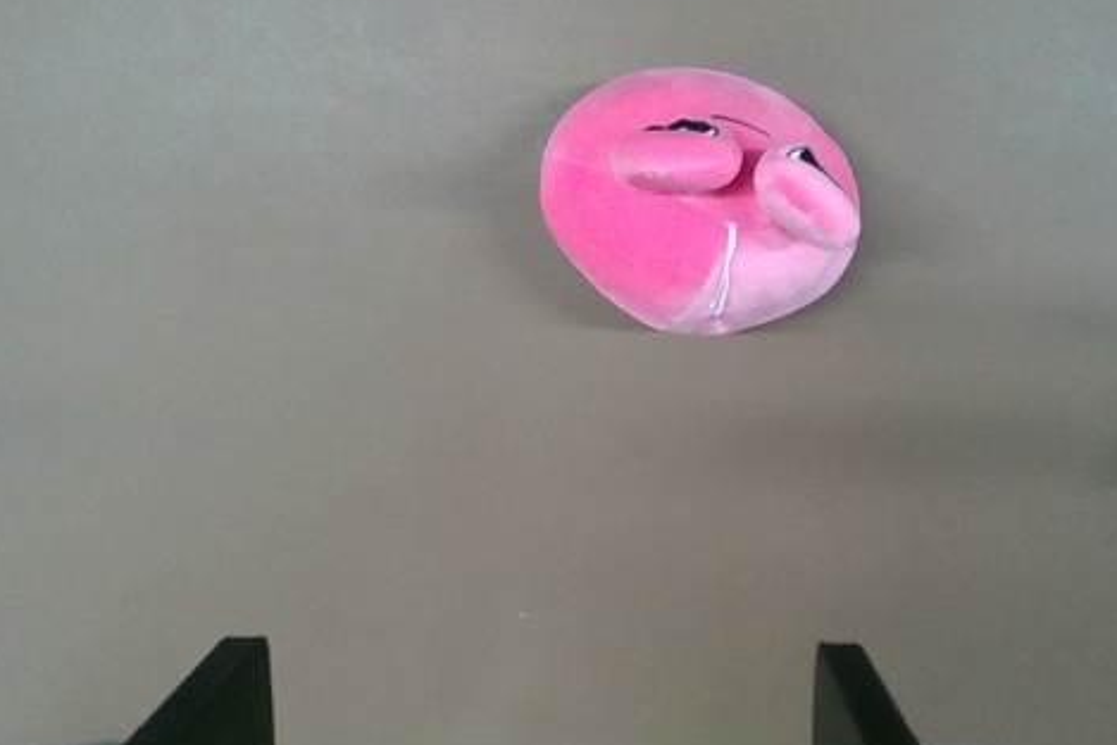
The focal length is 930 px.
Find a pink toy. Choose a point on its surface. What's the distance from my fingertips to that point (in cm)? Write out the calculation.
Where the fingertips would meet: at (544, 701), depth ≈ 16.4 cm
Pink toy: at (699, 198), depth ≈ 46.7 cm
Ahead = object depth − fingertip depth = 46.7 − 16.4 = 30.3 cm
Right of the fingertips ≈ 5.9 cm
Down from the fingertips ≈ -14.0 cm
Total distance = √(ahead² + right² + down²) = √(30.3² + 5.9² + (-14.0)²) = 33.9 cm
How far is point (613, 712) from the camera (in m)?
0.686
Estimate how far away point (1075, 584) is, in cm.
65.0
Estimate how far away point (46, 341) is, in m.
0.646
